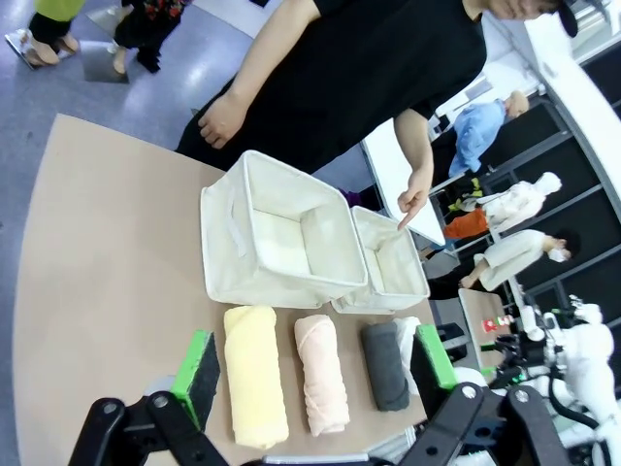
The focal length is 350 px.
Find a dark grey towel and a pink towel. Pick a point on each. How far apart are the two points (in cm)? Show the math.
Dark grey towel: at (389, 383), depth ≈ 70.8 cm
Pink towel: at (315, 332), depth ≈ 60.3 cm
Gap in the image plane ≈ 22.2 cm
Depth gap = 70.8 - 60.3 = 10.5 cm
Distance = √(gap in the image plane² + depth gap²) = √(22.2² + 10.5²) = 24.6 cm
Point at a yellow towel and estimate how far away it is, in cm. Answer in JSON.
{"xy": [250, 351], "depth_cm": 49.0}
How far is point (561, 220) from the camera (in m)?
3.744
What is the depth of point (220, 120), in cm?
63.5
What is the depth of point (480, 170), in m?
4.687
